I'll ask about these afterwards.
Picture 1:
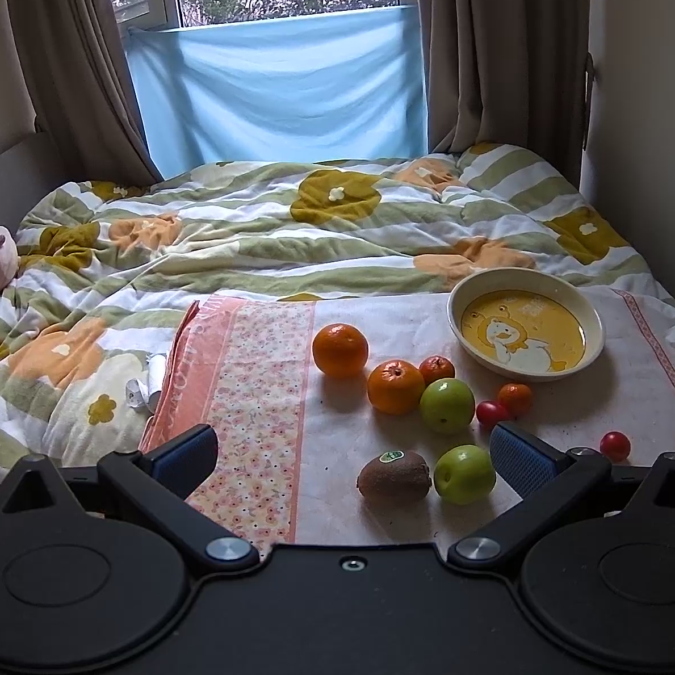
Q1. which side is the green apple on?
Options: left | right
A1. right

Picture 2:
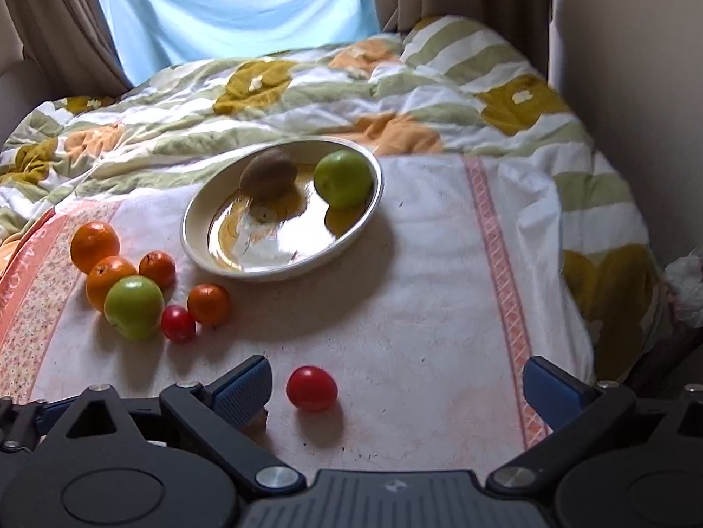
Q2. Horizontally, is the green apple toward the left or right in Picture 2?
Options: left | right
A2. left

